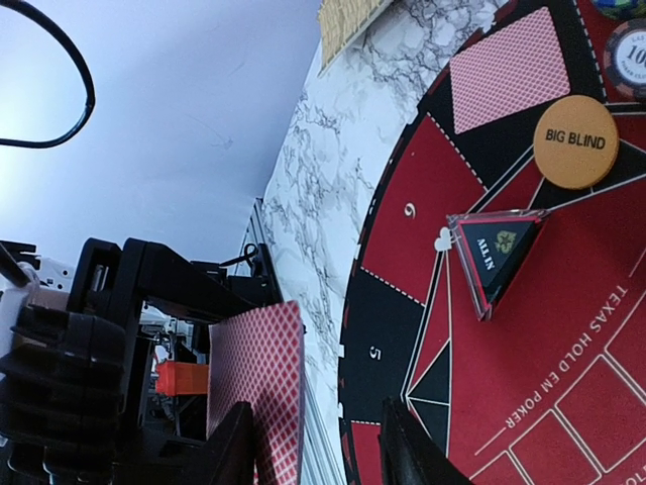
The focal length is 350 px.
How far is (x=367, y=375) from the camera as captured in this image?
27.2 centimetres

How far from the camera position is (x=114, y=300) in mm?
116

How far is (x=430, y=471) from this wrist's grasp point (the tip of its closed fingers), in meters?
0.043

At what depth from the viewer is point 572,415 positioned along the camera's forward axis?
0.117m

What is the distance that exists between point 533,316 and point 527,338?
1.2 centimetres

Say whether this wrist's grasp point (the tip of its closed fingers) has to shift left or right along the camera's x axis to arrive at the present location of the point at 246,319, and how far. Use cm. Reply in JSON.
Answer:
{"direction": "left", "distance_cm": 2.5}

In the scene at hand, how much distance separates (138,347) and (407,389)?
0.179 meters

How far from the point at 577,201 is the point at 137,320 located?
8.05 inches

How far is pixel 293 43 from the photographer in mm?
495

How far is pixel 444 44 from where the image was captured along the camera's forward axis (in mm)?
230

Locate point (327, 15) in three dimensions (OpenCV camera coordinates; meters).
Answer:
(0.017, -0.289, 0.387)

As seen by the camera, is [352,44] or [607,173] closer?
[607,173]

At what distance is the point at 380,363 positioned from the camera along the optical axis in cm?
26.1

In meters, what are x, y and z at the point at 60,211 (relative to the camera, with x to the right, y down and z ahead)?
(-0.506, -0.055, 0.564)

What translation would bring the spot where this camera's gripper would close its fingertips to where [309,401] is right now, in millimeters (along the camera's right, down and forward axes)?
(-7, 131, 272)

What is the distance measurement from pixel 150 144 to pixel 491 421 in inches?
23.77

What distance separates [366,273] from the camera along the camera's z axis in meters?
0.296

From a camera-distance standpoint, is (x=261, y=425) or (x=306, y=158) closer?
(x=261, y=425)

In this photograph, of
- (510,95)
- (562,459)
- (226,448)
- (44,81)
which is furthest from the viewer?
(44,81)

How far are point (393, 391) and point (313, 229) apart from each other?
0.723ft

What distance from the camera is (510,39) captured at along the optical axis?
0.170 meters

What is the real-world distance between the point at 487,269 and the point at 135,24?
545 millimetres

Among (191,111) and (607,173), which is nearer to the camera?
(607,173)

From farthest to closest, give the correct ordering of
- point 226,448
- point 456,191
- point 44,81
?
1. point 44,81
2. point 456,191
3. point 226,448

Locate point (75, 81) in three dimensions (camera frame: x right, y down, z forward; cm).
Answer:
(-38.2, -25.2, 42.6)

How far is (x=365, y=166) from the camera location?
321mm

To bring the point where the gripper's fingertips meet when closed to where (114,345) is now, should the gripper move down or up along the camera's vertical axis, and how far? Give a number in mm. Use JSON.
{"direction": "up", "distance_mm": 33}
